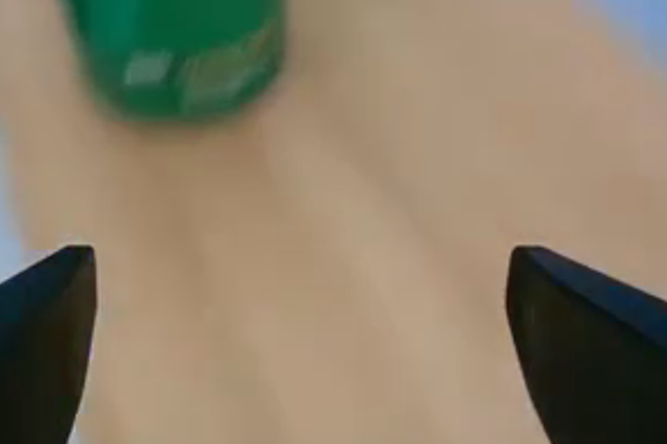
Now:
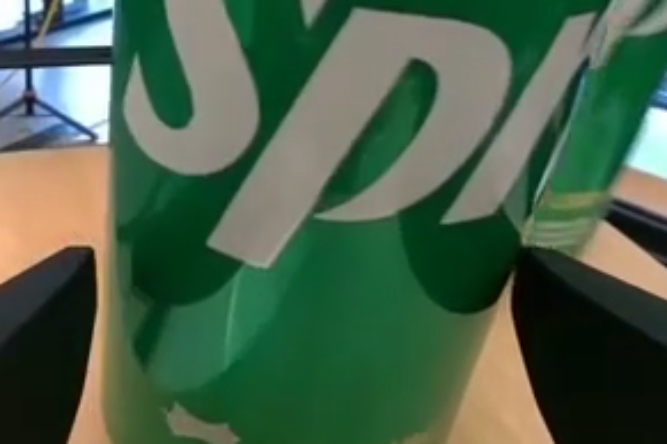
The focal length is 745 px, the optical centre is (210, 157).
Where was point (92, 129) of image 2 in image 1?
out of view
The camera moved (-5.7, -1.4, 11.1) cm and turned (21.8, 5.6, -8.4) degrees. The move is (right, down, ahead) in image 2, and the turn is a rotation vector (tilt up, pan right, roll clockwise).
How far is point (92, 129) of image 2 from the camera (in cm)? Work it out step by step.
Match in image 1: out of view, so can't triangulate
Depth ≈ 219.1 cm
